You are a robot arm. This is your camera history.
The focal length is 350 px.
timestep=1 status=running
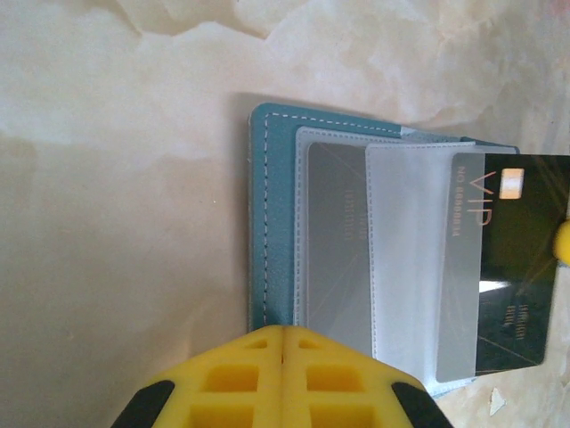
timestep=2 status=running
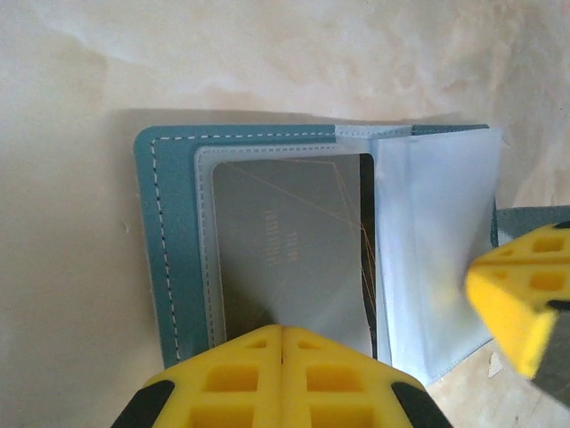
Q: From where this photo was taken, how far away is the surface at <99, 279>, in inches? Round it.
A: Roughly 3 inches.
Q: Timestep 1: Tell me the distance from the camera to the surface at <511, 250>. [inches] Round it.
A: About 5 inches.
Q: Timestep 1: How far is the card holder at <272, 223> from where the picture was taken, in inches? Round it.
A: 4 inches, roughly.
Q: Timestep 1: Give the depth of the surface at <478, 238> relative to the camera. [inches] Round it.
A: Maybe 5 inches.
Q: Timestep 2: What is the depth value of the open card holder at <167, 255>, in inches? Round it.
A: It's 3 inches away.
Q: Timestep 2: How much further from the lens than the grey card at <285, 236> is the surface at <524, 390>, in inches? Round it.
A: Around 4 inches, I think.
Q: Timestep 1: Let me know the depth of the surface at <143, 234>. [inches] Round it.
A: About 3 inches.
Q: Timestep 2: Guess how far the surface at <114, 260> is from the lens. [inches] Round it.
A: The surface at <114, 260> sits about 3 inches away.
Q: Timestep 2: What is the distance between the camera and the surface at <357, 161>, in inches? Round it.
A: The depth is 5 inches.
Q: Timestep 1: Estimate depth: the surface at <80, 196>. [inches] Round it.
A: About 3 inches from the camera.
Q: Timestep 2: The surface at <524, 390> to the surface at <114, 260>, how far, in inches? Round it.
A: Close to 9 inches.
